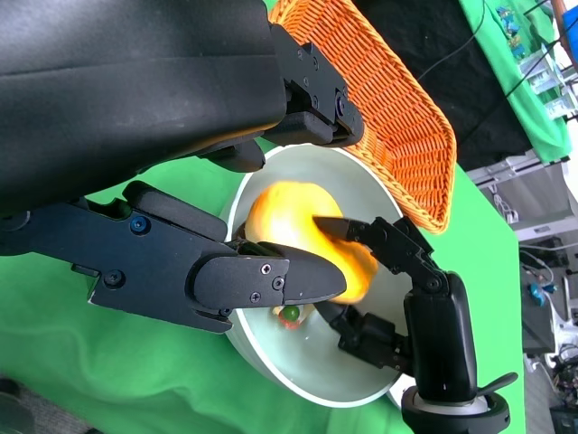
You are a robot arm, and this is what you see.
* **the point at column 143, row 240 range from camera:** 10 cm.
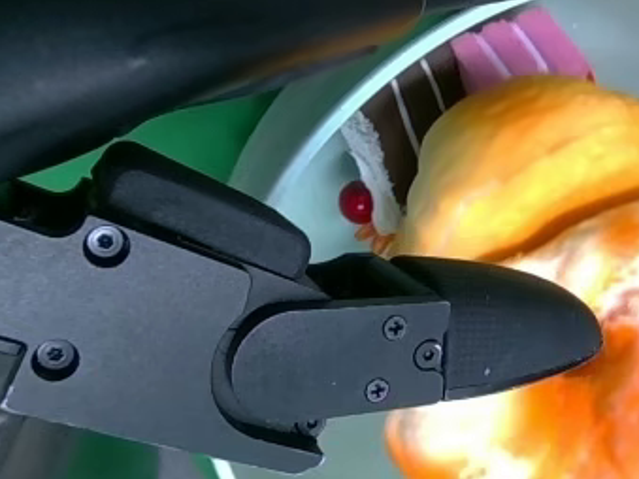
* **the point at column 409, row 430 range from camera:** 16 cm.
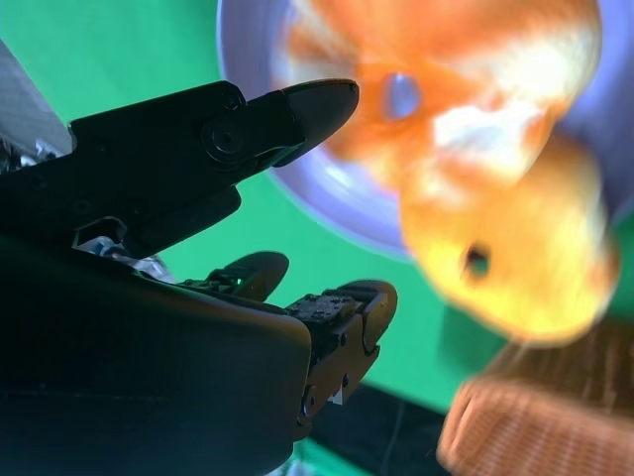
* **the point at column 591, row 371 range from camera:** 23 cm.
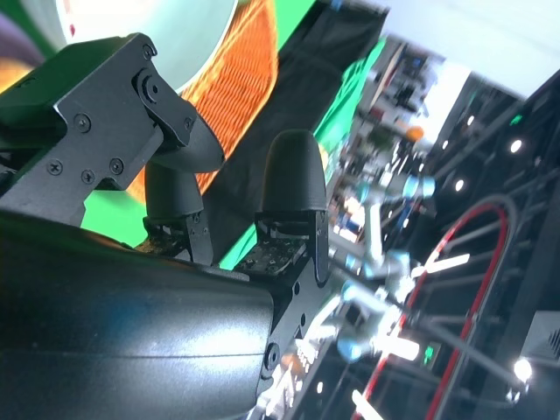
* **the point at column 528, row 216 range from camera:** 420 cm.
